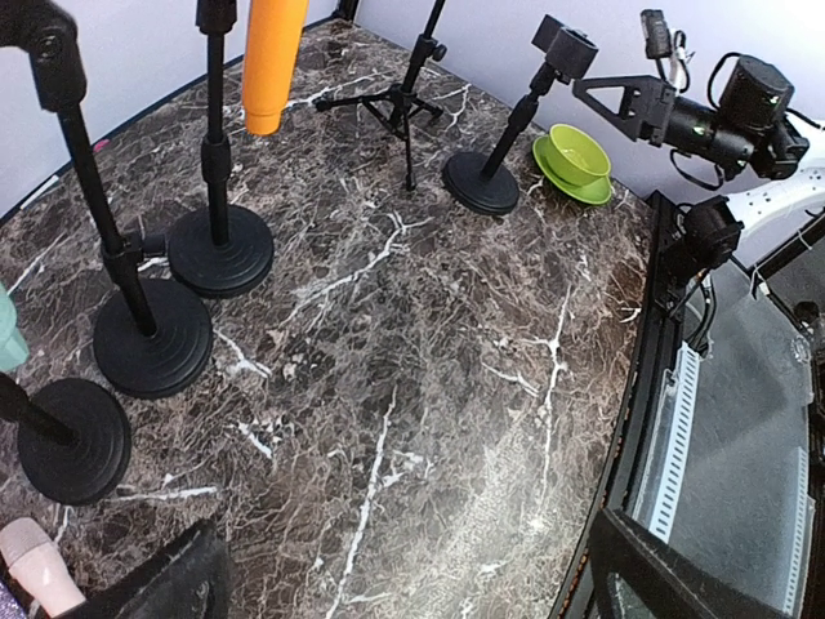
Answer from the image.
Excluding the object nearer the right edge of the view, which one remains, the orange microphone seen at (276, 19) or the pale microphone seen at (61, 589)?
Options: the pale microphone | the orange microphone
Answer:
the pale microphone
If this photo were rotated 90 degrees counterclockwise, would the pale microphone seen at (61, 589) end up above or below the orange microphone seen at (276, 19)?
Options: below | above
Answer:
below
In a top-to-bottom list of what's in the photo, would the orange microphone seen at (276, 19) be placed ahead of the pale microphone seen at (61, 589)?
Options: yes | no
Answer:
yes
